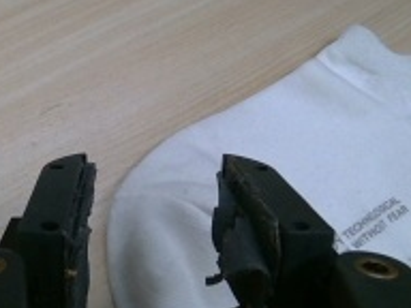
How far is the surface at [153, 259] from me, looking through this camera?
136mm
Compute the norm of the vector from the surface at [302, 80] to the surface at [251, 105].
27mm
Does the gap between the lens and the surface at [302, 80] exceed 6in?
yep
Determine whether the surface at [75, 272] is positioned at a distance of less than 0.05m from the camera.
nope
